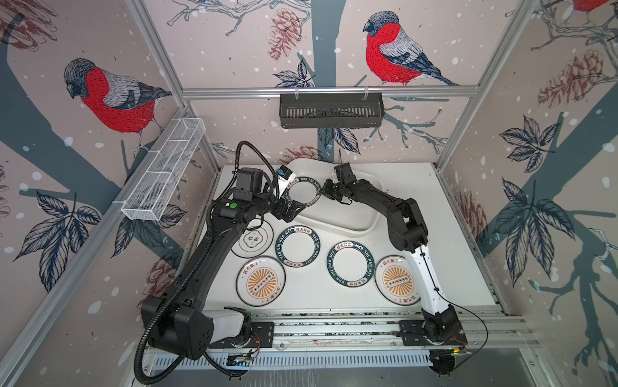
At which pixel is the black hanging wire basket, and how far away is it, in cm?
(322, 109), 108.2 cm
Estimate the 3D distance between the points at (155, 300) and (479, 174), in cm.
110.3
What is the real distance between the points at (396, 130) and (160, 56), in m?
1.00
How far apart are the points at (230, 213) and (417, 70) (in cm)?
86.9
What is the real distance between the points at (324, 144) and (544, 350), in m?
1.08
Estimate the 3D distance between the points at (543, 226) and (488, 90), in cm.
54.9
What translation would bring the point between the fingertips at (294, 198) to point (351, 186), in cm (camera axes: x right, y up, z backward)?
19.6, 3.9, -6.4
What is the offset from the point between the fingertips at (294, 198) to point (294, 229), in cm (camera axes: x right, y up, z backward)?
-2.0, -14.1, -21.0
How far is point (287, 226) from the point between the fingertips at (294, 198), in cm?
26.9
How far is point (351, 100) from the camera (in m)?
0.95
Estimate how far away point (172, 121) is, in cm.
90.1
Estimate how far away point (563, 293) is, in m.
0.64
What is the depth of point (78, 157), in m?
0.57
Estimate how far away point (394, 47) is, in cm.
85.4
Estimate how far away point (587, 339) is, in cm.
58.5
